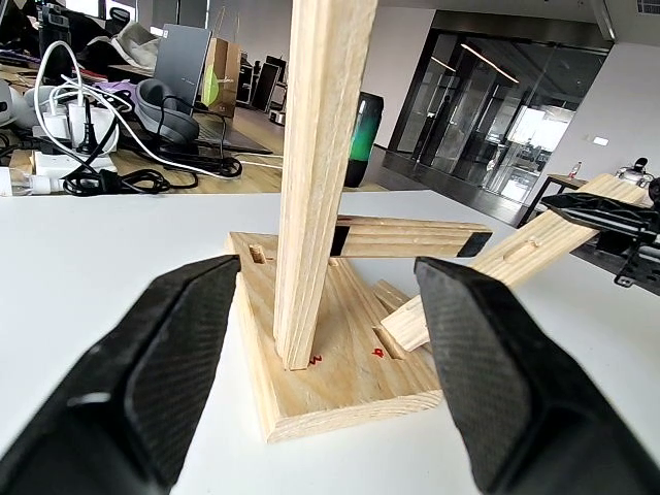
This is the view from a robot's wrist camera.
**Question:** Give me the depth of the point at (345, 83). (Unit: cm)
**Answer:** ~12.6 centimetres.

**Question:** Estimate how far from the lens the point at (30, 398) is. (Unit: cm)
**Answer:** ~18.3 centimetres.

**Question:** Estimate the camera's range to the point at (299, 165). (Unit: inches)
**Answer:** ~5.6 inches.

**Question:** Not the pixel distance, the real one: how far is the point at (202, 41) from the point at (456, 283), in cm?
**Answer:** ~85.8 centimetres.

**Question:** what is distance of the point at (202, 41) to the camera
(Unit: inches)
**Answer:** ~27.7 inches.

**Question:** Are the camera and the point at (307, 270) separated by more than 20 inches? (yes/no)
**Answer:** No.

